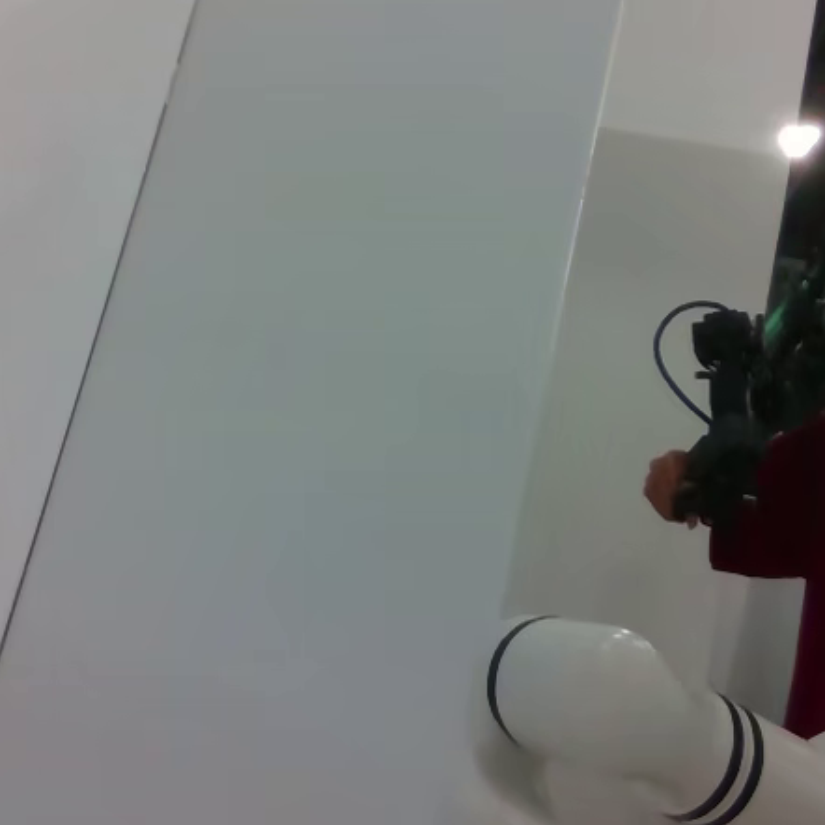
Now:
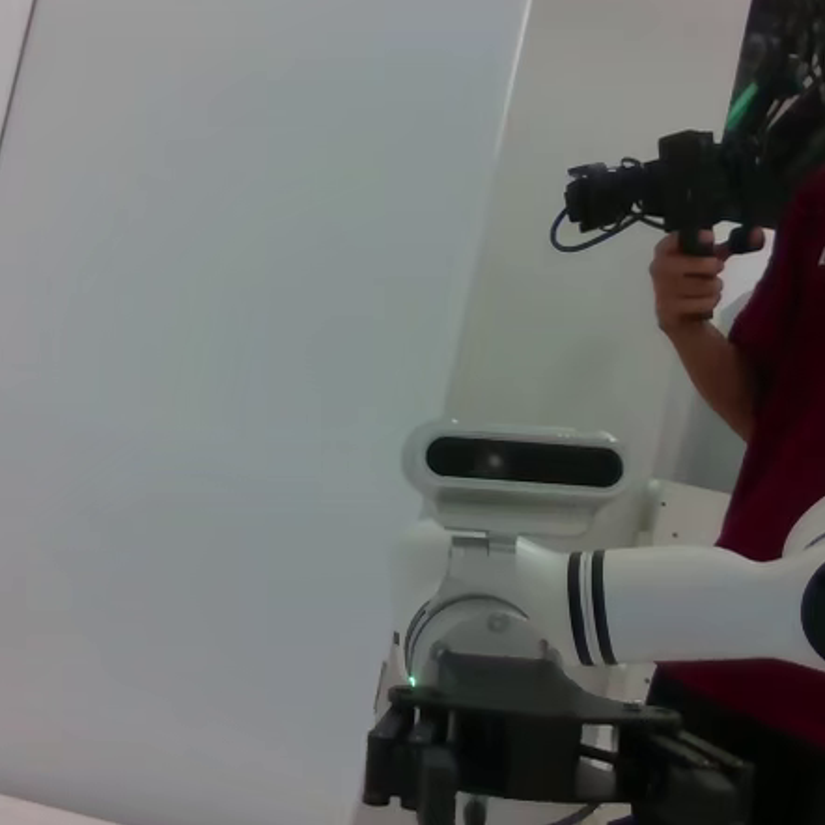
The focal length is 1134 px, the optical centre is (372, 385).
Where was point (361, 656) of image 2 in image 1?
out of view
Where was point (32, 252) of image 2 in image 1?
[100, 501]
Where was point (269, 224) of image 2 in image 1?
[324, 475]
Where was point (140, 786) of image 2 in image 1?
out of view
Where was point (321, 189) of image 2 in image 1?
[373, 442]
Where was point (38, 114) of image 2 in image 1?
[113, 373]
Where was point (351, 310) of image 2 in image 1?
[401, 558]
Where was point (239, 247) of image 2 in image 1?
[295, 496]
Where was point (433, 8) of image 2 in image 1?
[478, 278]
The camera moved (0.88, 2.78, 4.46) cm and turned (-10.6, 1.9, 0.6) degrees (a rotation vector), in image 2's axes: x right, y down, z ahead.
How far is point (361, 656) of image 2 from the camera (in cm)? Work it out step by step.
Same point in image 1: out of view, so can't triangulate
Estimated depth ≈ 88.7 cm
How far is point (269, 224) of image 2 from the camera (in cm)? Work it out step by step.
Same point in image 1: (324, 475)
Lens distortion: small
Corrected for the turn = (324, 475) rotated by (10.6, -1.9, -0.6) degrees = (286, 265)
Shift in y = 265 − 224 = 41 px
Pixels from centre = 265 − 385 = -120 px
Depth = (focal length × move down − pixels from centre × move ahead) ÷ shift = (1134 × 2.78 − (-120) × 4.46) ÷ 41 = (3152.52 − (-535.2)) ÷ 41 = 3687.72 ÷ 41 = 89.9 cm
